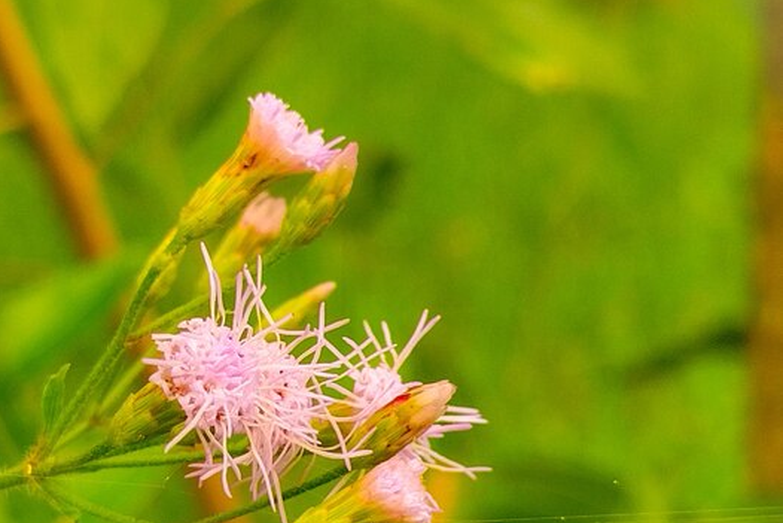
At what distance from the camera does the flower bud at [255, 164] appear? Write numbers in words. Answer: Thirteen centimetres.
At what distance from the camera does the pale pink floret at [247, 386] appear? Write numbers in words. Answer: Eleven centimetres.
At what distance from the camera does the unopened bud at [360, 511] appear? Write numbers in words. Answer: Twelve centimetres.
At what distance from the camera does pixel [285, 455] appear? Write numbers in words. Answer: Eleven centimetres.
